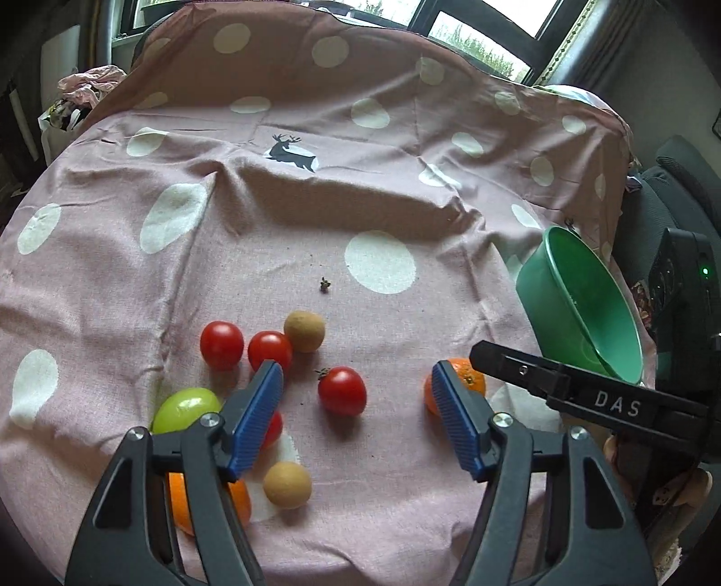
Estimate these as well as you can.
* **the surface at 449,328 camera range:** 22 centimetres
* **nearer to lens (the surface at 237,139 / the surface at 248,204):** The surface at 248,204
* **the surface at 311,459 depth:** 14 centimetres
